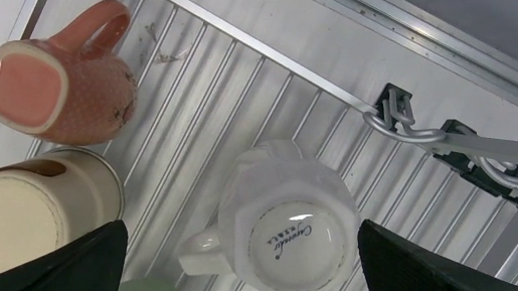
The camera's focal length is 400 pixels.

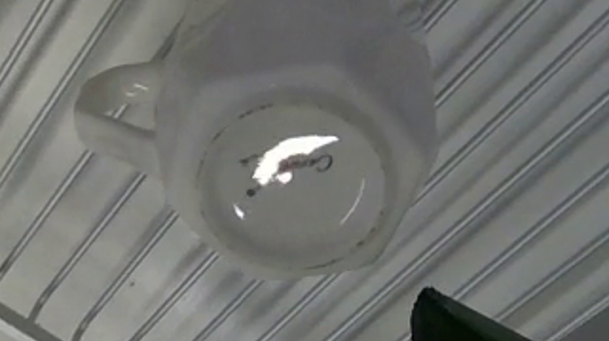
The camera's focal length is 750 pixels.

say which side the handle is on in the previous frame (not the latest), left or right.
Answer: left
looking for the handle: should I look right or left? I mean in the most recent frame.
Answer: left
